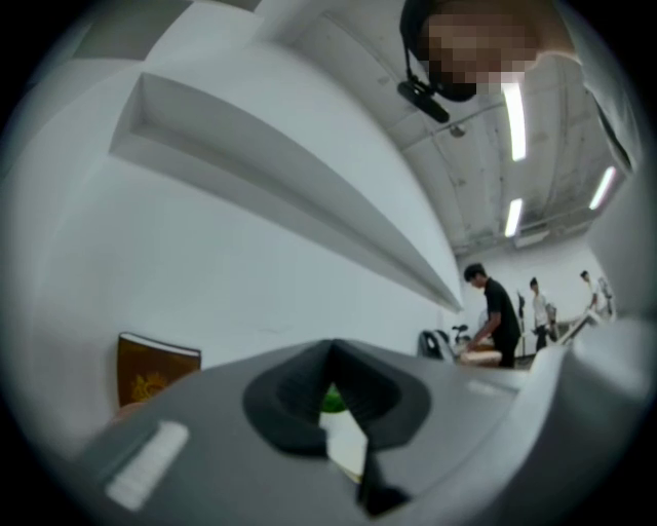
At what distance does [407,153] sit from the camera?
5.282ft

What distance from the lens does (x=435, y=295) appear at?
60.52 inches

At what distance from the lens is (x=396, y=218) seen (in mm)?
651

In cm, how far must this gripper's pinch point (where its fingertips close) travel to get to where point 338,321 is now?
40.8

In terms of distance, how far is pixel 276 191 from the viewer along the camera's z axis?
0.442m

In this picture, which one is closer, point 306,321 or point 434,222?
point 306,321

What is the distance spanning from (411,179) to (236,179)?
1.590 meters

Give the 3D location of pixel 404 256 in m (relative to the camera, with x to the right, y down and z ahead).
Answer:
(0.442, -0.039, 0.854)

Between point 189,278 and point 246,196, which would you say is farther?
point 246,196

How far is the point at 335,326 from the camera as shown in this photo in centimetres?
47.9

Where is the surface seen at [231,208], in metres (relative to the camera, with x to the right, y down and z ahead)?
(-0.248, -0.139, 0.341)

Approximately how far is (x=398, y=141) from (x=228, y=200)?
2038 mm

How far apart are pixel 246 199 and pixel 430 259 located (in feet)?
3.673

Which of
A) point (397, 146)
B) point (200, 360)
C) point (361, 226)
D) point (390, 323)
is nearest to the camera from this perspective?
point (200, 360)

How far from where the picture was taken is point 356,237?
0.674 meters

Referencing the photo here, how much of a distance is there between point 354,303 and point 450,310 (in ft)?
8.236

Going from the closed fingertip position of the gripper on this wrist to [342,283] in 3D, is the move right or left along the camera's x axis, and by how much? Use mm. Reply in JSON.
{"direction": "right", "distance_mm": 38}

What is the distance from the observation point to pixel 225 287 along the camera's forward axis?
0.978ft

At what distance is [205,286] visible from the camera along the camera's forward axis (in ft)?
0.887

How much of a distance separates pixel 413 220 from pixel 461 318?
13.210 ft

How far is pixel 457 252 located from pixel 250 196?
191.03 inches

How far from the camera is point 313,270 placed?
1.557 ft

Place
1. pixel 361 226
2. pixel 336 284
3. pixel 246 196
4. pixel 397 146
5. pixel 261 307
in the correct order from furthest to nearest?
pixel 397 146
pixel 361 226
pixel 336 284
pixel 246 196
pixel 261 307

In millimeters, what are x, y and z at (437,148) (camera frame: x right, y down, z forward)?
(1350, -1431, 1430)

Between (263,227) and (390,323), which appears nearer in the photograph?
(263,227)

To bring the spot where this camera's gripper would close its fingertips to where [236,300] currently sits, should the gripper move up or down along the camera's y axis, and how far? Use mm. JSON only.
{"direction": "down", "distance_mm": 30}

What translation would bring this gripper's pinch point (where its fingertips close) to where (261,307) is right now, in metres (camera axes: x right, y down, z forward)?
(-0.170, 0.053, 0.232)
